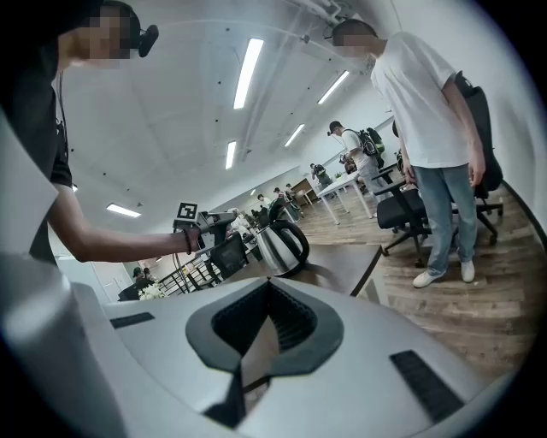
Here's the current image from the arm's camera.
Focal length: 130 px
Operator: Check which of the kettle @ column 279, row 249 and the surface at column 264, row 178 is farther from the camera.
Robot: the surface at column 264, row 178
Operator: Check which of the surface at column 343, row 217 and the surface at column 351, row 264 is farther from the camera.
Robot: the surface at column 343, row 217
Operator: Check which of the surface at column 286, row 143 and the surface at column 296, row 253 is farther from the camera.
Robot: the surface at column 286, row 143
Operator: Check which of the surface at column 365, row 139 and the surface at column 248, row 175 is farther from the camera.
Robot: the surface at column 248, row 175
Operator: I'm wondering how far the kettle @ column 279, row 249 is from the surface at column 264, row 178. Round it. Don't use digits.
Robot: five hundred twenty-five centimetres
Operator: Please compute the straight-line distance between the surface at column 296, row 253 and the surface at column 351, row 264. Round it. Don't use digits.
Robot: twenty centimetres
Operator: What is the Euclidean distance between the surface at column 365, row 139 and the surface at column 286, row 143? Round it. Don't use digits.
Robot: four hundred centimetres
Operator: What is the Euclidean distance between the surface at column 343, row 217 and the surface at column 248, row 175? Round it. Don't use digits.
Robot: three hundred ninety-seven centimetres
